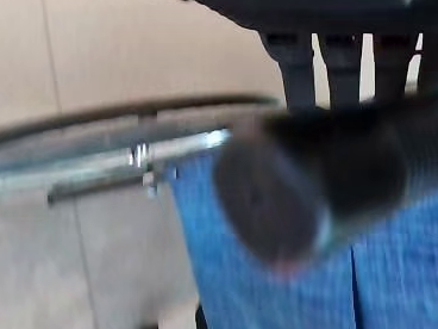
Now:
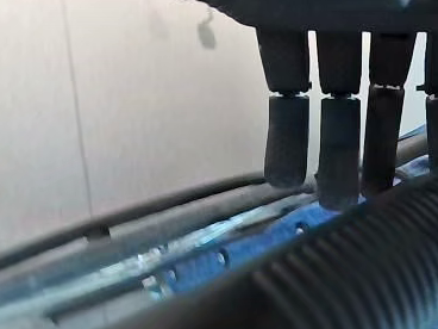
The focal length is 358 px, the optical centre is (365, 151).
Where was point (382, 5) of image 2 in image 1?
on the gripper
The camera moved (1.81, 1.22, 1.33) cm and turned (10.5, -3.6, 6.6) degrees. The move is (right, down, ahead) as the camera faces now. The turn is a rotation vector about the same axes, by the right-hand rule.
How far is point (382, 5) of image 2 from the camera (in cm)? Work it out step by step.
Match in image 1: it moves with the camera, so can't triangulate
Estimated depth ~ 6.5 cm
